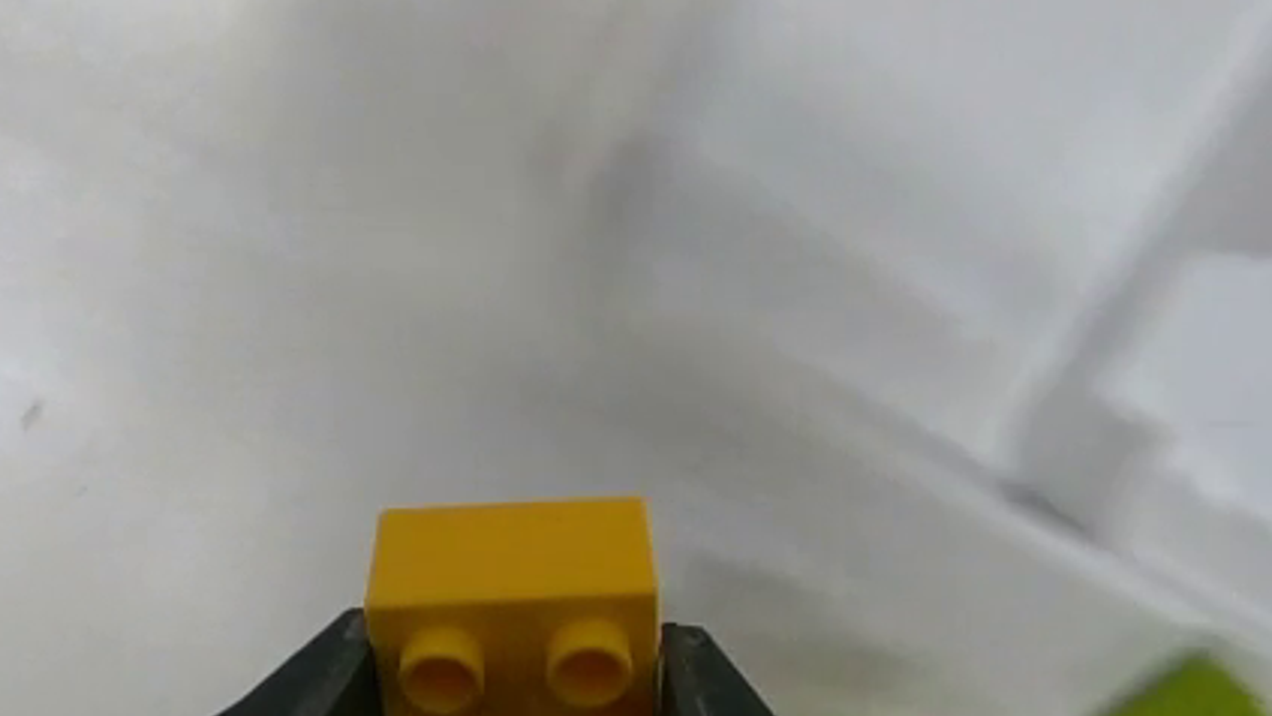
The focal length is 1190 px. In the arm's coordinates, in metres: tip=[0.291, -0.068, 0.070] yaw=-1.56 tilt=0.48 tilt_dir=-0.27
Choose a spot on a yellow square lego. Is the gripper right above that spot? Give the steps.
Yellow square lego: at (512, 609)
Where the gripper would land: (508, 645)
Offset right in the image ≈ -0.001 m
Offset up in the image ≈ 0.013 m
Image right, in the arm's axes = (cos(yaw), sin(yaw)) = (cos(-1.56), sin(-1.56)) = (0.011, -1.000)
Image up, in the arm's axes = (-sin(yaw), cos(yaw)) = (1.000, 0.011)
Move = offset right × image right + offset up × image up = -0.001 × (0.011, -1.000) + 0.013 × (1.000, 0.011) = (0.013, 0.001) m
Goal = tip + move = (0.291, -0.068) + (0.013, 0.001) = (0.304, -0.067) m
Length of the move = √(0.013² + 0.001²) = 0.013 m
Lined up (within 0.02 m)? 0.013 < 0.02, so yes
